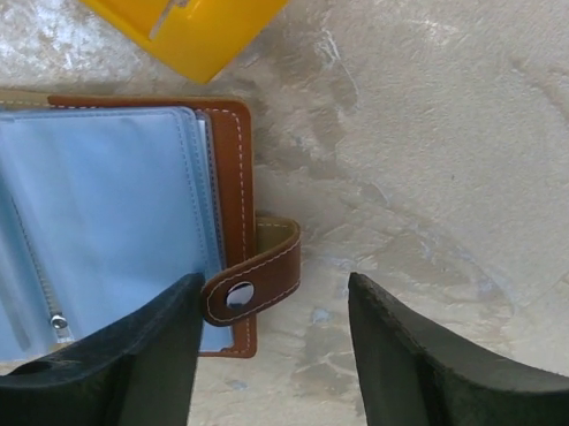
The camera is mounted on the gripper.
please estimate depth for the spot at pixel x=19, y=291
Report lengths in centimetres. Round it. Depth: 15 cm.
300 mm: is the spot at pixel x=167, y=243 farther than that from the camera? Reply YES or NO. NO
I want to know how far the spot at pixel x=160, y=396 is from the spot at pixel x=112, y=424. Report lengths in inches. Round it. I get 1 in.
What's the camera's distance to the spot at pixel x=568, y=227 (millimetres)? That's 171 mm.
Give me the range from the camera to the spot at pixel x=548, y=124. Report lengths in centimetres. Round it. 15 cm.
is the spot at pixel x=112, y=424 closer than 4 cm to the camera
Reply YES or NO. NO
